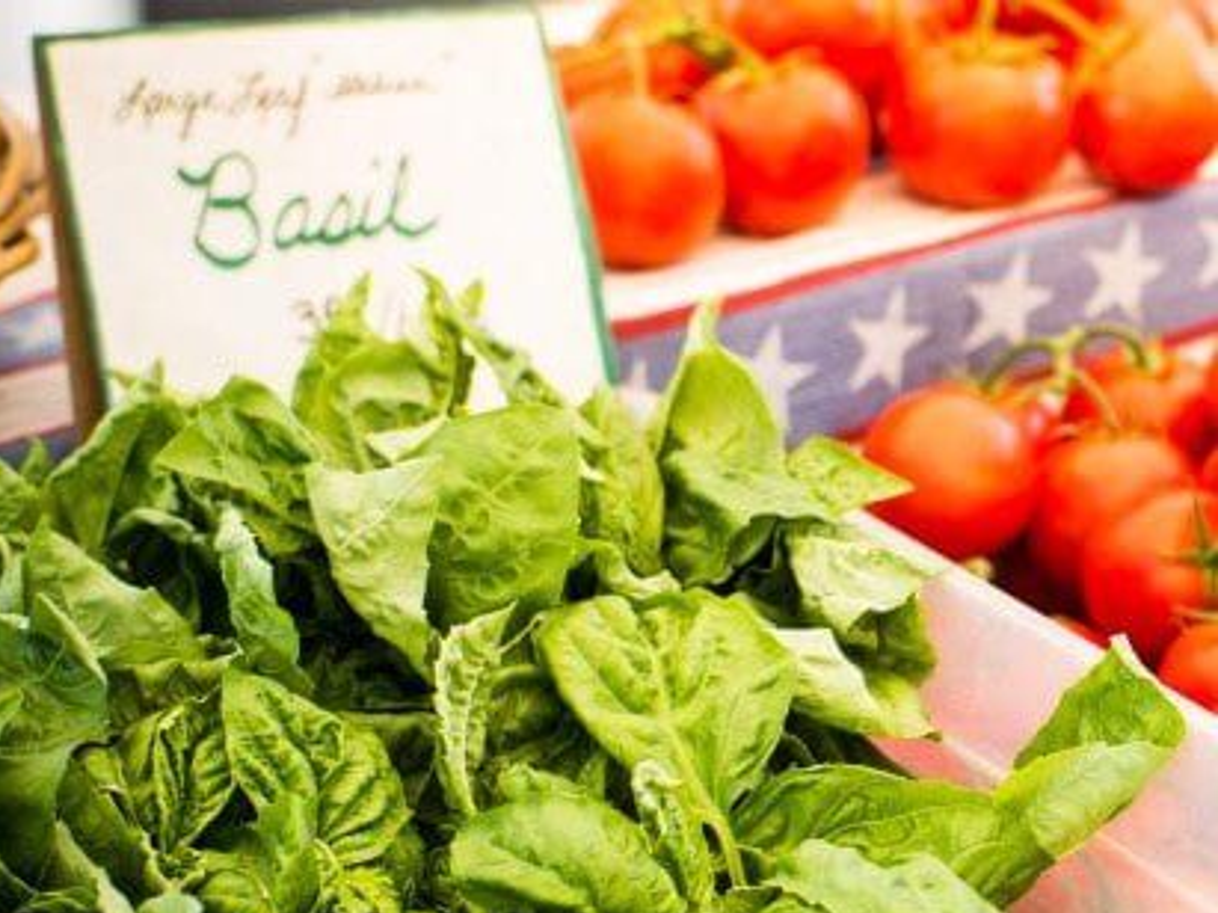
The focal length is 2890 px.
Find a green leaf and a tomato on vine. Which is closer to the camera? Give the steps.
Green leaf: pixel (893, 825), depth ≈ 76.7 cm
Tomato on vine: pixel (786, 140), depth ≈ 108.8 cm
Comparison: 76.7 < 108.8
Closer to the camera: green leaf
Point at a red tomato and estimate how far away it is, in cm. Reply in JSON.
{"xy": [979, 120], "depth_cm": 111.6}
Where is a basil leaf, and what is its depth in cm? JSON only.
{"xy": [674, 686], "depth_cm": 78.6}
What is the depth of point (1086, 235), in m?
1.15
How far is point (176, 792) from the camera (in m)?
0.76
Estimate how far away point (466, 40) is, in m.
0.98
